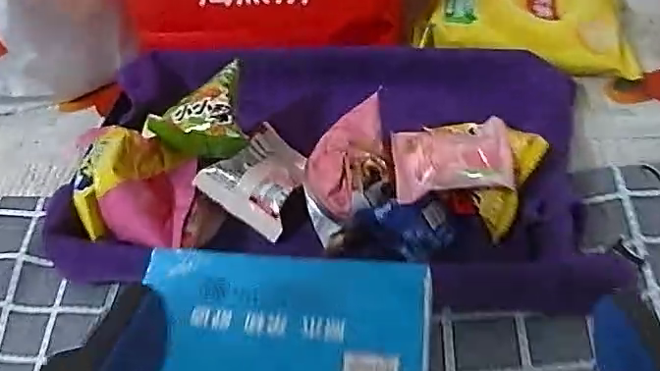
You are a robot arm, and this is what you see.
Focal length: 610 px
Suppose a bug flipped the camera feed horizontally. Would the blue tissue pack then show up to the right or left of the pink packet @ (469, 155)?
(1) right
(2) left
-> (1) right
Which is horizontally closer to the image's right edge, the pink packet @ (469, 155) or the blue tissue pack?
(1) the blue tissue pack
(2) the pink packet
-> (2) the pink packet
